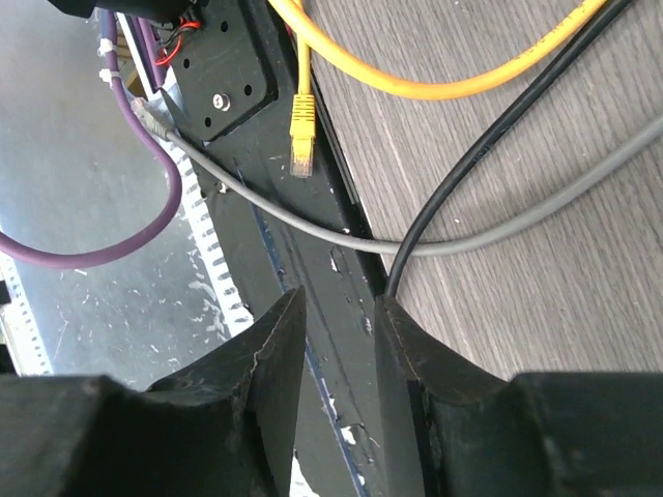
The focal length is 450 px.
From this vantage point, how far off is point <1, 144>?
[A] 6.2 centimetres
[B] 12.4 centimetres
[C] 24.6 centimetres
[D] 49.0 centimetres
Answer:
[D] 49.0 centimetres
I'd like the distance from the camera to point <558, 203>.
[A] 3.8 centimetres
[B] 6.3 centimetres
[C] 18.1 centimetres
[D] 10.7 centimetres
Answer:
[C] 18.1 centimetres
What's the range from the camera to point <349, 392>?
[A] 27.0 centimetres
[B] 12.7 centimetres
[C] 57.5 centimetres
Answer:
[A] 27.0 centimetres
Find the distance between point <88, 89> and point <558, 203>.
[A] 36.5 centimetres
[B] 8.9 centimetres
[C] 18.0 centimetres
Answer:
[A] 36.5 centimetres
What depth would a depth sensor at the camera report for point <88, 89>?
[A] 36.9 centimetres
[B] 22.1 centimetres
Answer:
[A] 36.9 centimetres
